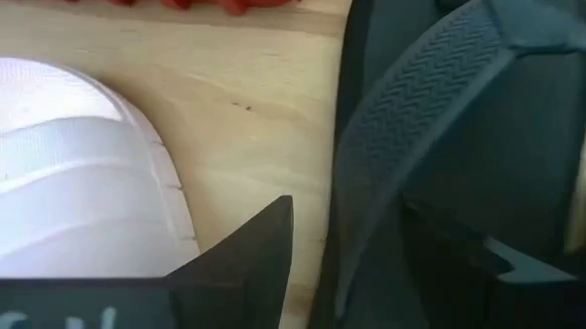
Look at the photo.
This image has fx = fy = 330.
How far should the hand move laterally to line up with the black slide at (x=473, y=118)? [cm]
5.9 cm to the right, approximately.
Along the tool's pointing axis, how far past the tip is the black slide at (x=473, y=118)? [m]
About 0.047 m.
